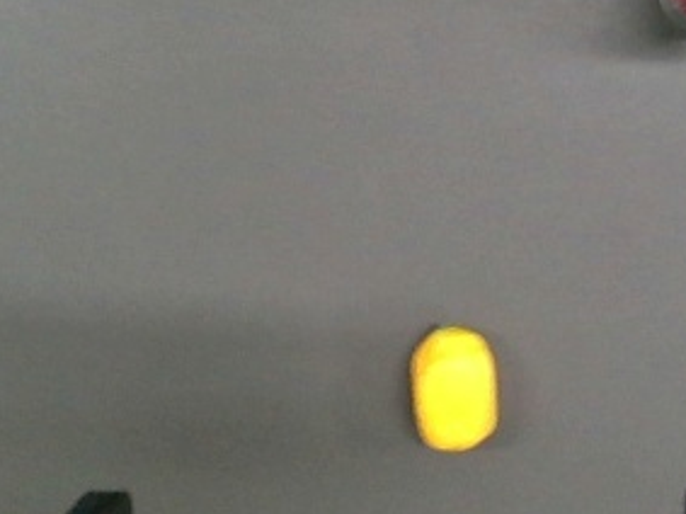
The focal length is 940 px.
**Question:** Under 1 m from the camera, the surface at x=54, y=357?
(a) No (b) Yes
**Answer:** b

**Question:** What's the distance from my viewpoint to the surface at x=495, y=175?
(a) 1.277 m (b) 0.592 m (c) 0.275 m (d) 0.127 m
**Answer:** b

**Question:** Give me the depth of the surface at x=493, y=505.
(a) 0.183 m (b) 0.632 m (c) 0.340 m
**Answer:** b

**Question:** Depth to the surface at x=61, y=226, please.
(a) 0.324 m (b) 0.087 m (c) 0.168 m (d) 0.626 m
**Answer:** d

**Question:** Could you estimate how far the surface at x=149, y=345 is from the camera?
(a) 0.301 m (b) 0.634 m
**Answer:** b

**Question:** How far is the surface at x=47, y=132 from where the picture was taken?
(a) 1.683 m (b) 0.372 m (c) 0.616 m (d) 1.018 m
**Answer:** c

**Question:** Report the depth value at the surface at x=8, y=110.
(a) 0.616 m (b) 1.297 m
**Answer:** a

